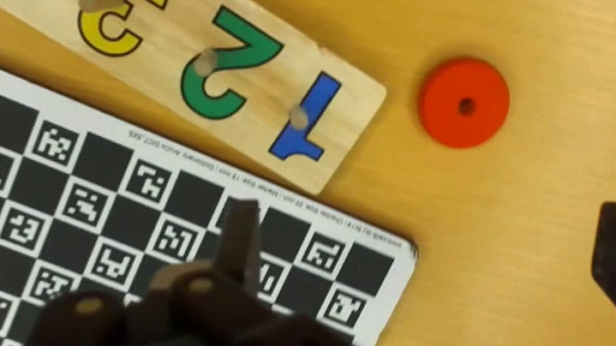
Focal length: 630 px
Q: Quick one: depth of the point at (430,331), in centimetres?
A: 30 centimetres
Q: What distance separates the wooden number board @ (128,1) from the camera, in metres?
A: 0.23 metres
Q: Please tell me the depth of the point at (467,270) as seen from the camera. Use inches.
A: 11 inches
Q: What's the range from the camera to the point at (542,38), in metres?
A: 0.25 metres
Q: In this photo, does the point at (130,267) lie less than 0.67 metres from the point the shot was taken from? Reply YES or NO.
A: YES
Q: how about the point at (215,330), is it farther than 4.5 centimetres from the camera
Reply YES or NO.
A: YES
